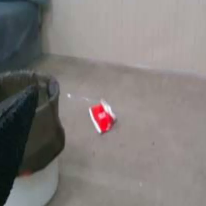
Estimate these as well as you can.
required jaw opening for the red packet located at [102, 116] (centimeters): 9.3
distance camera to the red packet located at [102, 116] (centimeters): 108.0
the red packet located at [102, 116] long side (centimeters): 13.9
